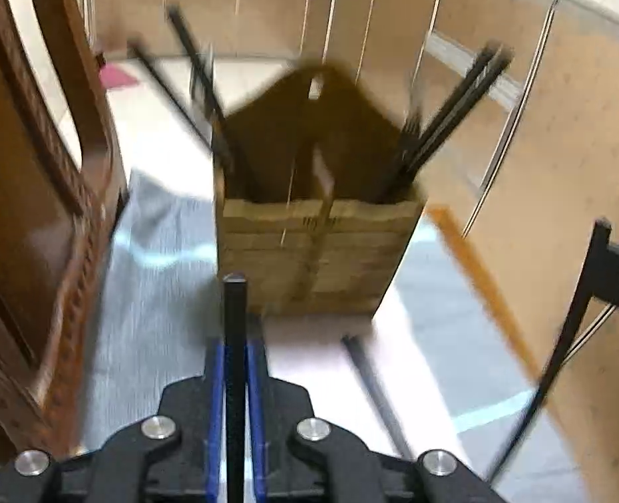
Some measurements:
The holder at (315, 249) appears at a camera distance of 31.2 cm.
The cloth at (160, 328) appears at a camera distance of 33.3 cm.
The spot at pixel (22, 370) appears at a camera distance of 16.1 cm.
